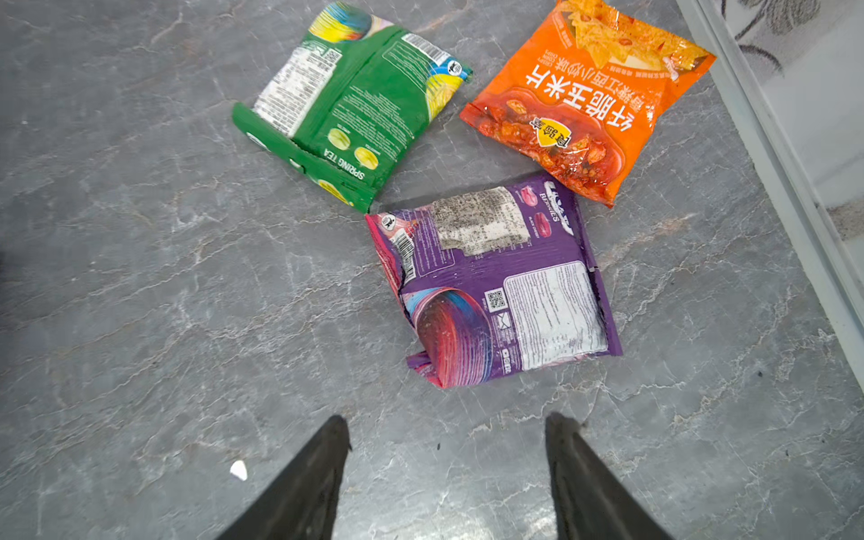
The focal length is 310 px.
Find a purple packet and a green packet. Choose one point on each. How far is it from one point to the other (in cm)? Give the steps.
Purple packet: at (487, 257), depth ≈ 19.4 cm
Green packet: at (364, 83), depth ≈ 22.3 cm
Gap in the image plane ≈ 14.7 cm
Depth gap = 22.3 − 19.4 = 2.9 cm
Total distance = √(gap in the image plane² + depth gap²) = √(14.7² + 2.9²) = 15.0 cm
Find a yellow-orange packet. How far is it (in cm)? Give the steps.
Location: (574, 102)
Opposite edges: (525, 43), (651, 132)
Apparent size = √((651 − 525)² + (132 − 43)²) = 154 px
Actual size ≈ 12.1 cm
Depth = focal length × actual size ÷ apparent size = 310 × 12.1 ÷ 154 = 24.4 cm
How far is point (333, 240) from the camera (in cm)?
23.1
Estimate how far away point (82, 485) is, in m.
0.191
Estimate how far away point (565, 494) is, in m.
0.068
